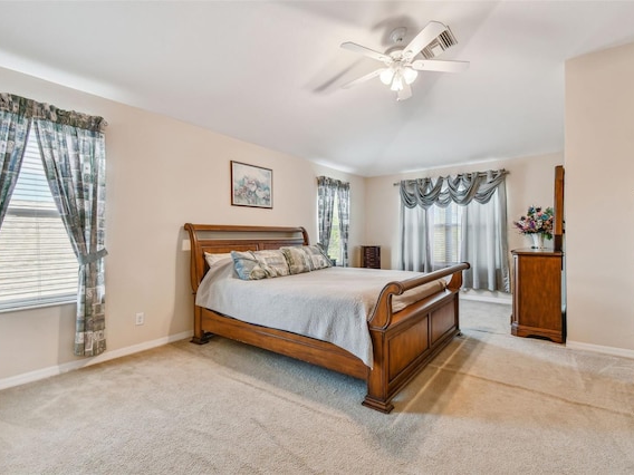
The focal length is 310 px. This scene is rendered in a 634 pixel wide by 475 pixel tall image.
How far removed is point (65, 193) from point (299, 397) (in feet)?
8.39

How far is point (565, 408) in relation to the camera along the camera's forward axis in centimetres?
196

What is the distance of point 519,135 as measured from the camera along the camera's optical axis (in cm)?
426

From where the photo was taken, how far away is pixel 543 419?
185 centimetres

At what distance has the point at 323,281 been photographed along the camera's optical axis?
301 centimetres

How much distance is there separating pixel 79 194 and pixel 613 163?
15.7 feet

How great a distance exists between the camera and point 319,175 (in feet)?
17.7

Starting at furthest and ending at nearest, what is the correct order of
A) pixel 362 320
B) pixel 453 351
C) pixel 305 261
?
1. pixel 305 261
2. pixel 453 351
3. pixel 362 320

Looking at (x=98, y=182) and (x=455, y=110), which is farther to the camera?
(x=455, y=110)

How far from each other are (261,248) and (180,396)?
2210 millimetres

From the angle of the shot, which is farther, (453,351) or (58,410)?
(453,351)

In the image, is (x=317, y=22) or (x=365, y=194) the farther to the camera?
(x=365, y=194)

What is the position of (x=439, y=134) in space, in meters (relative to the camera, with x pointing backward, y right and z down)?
(-4.52, 1.82, -1.53)

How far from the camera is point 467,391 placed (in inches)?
87.1

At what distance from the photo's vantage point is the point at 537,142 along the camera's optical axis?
4377 mm

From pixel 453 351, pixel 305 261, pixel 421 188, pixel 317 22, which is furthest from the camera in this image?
pixel 421 188

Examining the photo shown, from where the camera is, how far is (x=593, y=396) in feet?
6.85

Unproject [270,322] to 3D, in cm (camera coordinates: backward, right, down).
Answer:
(-267, -39, 73)

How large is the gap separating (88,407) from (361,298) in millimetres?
2014

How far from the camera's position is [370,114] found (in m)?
4.10

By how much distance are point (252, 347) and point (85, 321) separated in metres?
1.50

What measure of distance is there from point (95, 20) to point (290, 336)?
9.05 feet

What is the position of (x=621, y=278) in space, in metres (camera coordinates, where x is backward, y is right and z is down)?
(-2.72, 2.77, 0.37)
